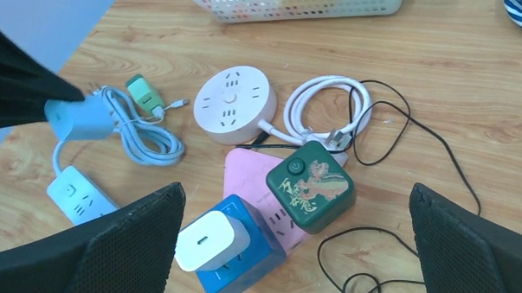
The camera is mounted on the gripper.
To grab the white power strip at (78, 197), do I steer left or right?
Left!
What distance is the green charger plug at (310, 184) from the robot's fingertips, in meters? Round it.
My estimate: 0.15 m.
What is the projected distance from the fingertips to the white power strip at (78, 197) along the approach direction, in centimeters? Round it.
About 16 cm along the axis.
